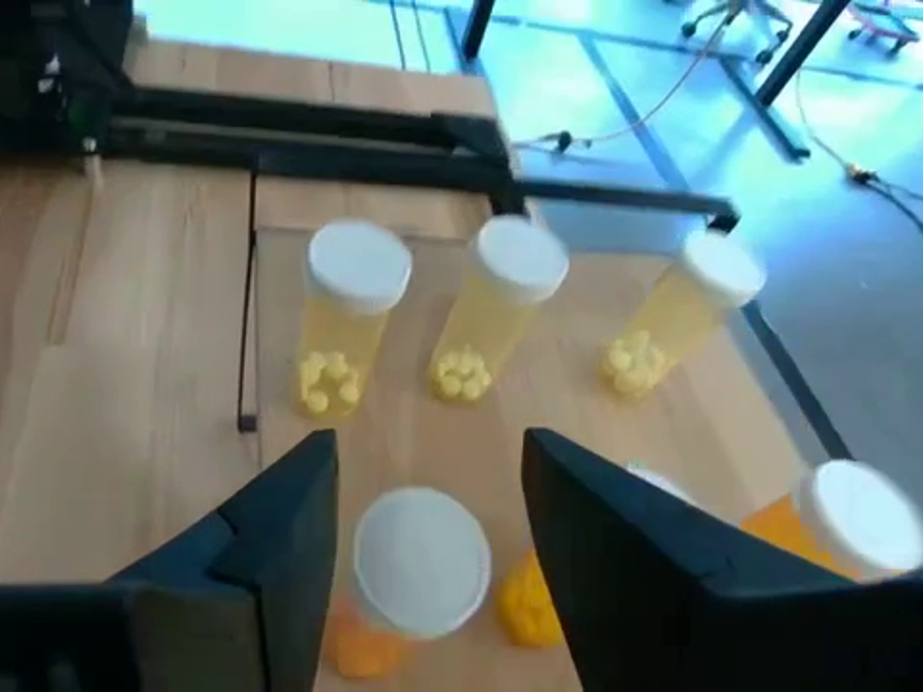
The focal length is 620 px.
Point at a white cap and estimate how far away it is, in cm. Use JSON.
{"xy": [520, 252], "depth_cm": 16.9}
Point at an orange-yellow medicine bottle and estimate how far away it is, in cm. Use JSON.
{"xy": [358, 258], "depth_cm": 15.4}
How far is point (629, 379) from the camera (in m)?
0.225
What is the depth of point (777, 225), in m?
2.246
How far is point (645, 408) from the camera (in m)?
0.233
